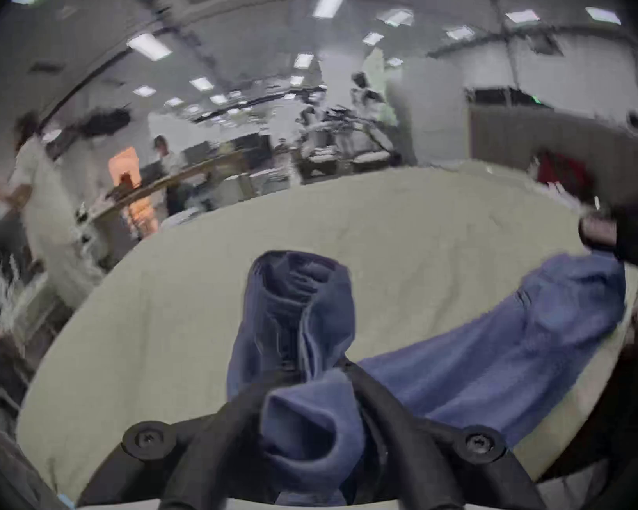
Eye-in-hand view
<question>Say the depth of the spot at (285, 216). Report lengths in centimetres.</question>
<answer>66.3 centimeters.</answer>
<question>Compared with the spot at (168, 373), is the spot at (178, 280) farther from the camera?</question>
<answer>Yep.</answer>
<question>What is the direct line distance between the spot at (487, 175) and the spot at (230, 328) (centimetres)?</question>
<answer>103.9 centimeters.</answer>
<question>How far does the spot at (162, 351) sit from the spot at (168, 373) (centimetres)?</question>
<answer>5.3 centimeters.</answer>
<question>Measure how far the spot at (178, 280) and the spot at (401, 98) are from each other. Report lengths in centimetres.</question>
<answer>358.3 centimeters.</answer>
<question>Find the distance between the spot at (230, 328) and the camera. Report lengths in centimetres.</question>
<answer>28.7 centimeters.</answer>
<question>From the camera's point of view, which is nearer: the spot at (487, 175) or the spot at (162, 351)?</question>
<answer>The spot at (162, 351).</answer>
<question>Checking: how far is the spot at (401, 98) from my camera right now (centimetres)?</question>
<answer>262.0 centimeters.</answer>
